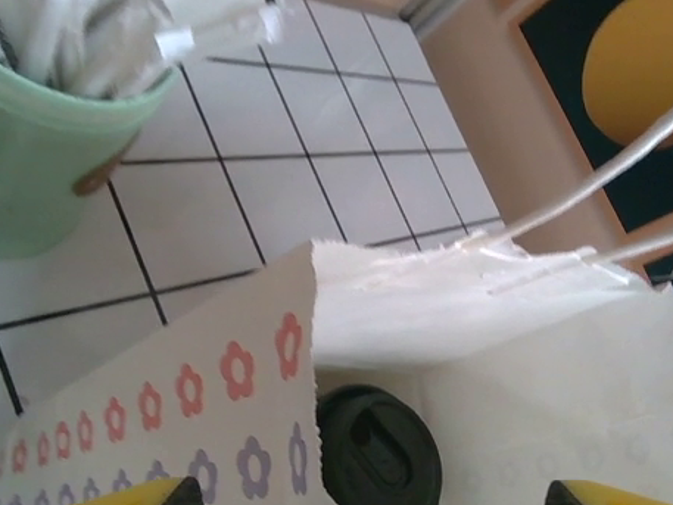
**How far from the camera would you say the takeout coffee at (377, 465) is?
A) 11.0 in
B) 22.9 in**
A) 11.0 in

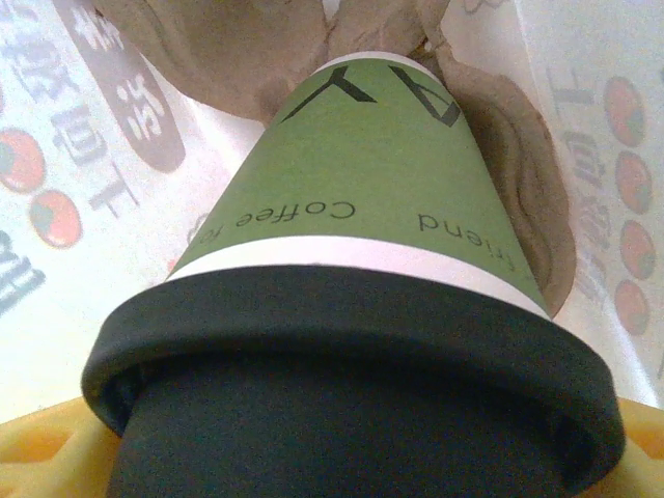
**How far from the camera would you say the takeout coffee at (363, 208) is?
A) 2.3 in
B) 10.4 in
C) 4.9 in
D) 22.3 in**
A) 2.3 in

